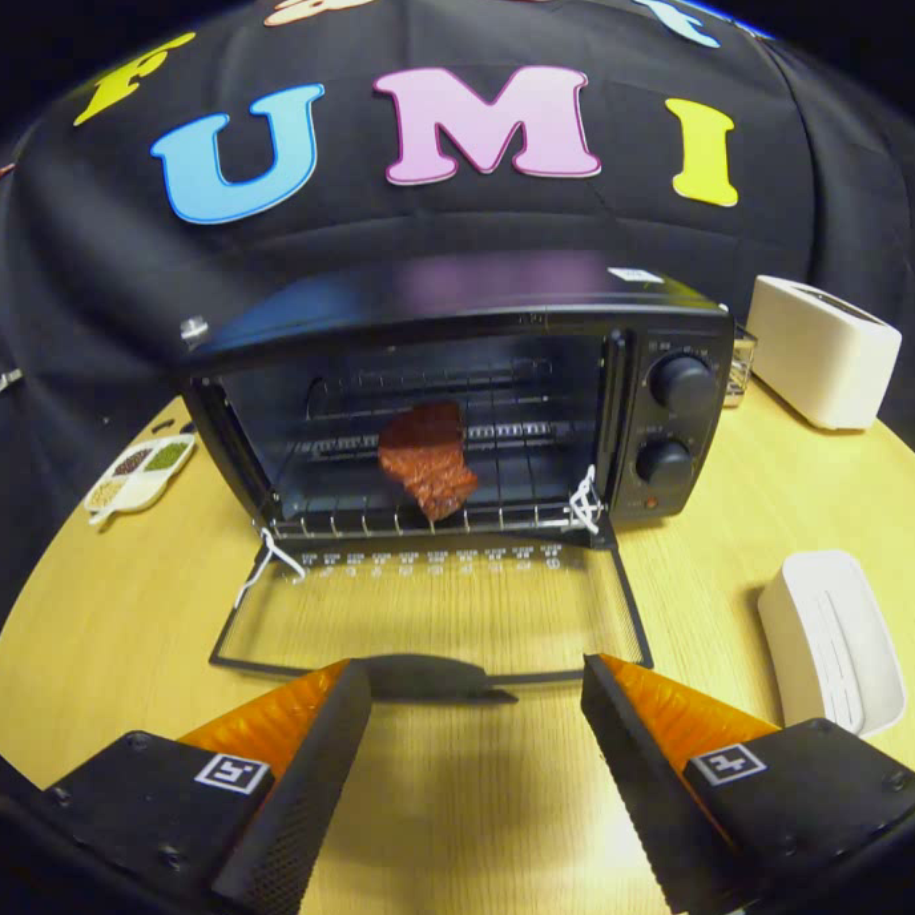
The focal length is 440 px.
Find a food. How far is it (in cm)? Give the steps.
Pixel: (423, 464)
Edge pixels: (387, 473), (462, 454)
Apparent size = sqrt((462 - 387)**2 + (473 - 454)**2) = 77 px
True size ~ 4.9 cm
Distance from the camera = focal length * true size / apparent size = 440 * 4.9 / 77 = 28.0 cm
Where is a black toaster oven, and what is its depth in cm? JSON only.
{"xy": [583, 451], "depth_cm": 29.6}
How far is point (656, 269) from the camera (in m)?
0.64
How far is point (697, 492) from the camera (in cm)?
34.5
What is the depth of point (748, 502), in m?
0.33
